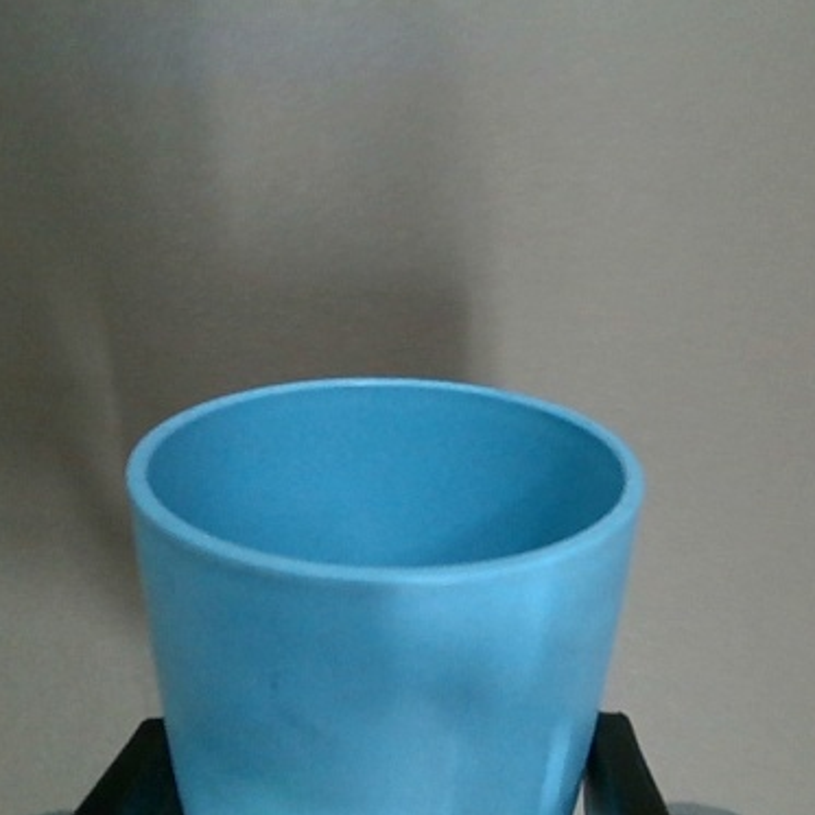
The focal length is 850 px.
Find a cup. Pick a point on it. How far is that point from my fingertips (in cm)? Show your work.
Where the fingertips would meet: pixel (386, 748), depth ≈ 16.4 cm
Cup: pixel (372, 711), depth ≈ 11.0 cm
Ahead = object depth − fingertip depth = 11.0 − 16.4 = -5.4 cm
Right of the fingertips ≈ 0.2 cm
Down from the fingertips ≈ -2.5 cm
Straight-line distance = √(ahead² + right² + down²) = √((-5.4)² + 0.2² + (-2.5)²) = 6.0 cm
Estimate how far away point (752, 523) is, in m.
0.21
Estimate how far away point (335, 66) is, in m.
0.17
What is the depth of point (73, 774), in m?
0.19
